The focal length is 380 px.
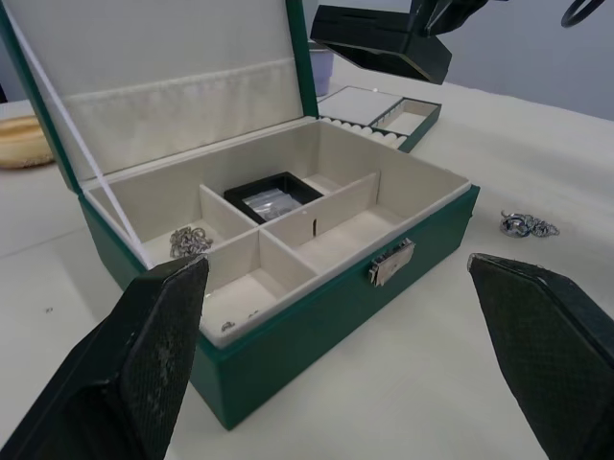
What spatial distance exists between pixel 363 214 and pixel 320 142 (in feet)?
0.287

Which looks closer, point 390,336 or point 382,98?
point 390,336

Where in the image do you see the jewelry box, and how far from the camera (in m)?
[289, 249], 0.240 m

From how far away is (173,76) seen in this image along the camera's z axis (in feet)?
0.959

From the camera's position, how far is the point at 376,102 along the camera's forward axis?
553mm

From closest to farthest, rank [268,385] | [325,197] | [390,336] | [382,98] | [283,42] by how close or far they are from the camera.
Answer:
[268,385] → [390,336] → [325,197] → [283,42] → [382,98]

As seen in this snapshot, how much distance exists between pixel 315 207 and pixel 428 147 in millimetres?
253

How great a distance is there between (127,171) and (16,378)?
0.145 meters

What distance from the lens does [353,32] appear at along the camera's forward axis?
0.218m

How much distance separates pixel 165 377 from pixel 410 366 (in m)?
0.175

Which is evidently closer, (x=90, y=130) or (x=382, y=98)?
(x=90, y=130)

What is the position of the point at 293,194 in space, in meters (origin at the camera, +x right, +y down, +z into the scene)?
(-0.012, -0.031, 0.345)

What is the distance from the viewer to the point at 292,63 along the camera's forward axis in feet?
1.182

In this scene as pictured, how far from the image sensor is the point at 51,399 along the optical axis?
5.4 centimetres

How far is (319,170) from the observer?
386 mm

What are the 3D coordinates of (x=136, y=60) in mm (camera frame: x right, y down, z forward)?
(-122, -121, 273)

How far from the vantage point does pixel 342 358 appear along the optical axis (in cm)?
21.8

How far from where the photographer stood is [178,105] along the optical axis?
0.978 feet
